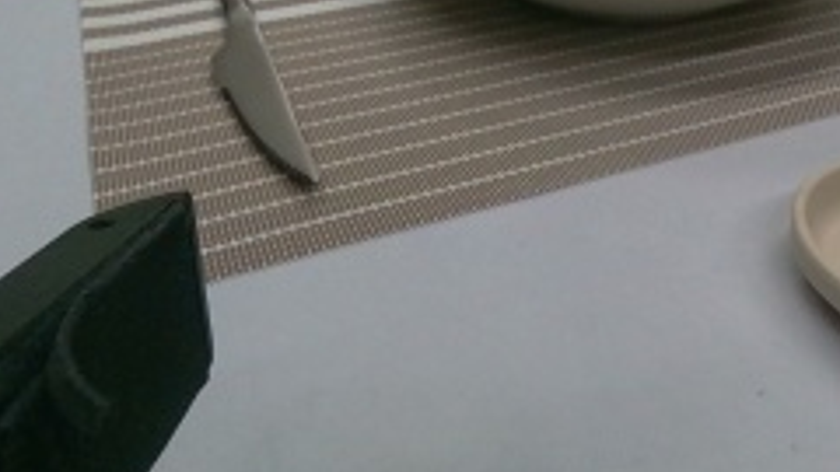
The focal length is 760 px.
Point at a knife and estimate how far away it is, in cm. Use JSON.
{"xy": [246, 75], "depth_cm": 26.6}
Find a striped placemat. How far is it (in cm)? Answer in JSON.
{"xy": [477, 99], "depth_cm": 25.9}
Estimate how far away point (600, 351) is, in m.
0.17
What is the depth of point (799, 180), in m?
0.22
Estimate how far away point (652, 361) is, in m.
0.17
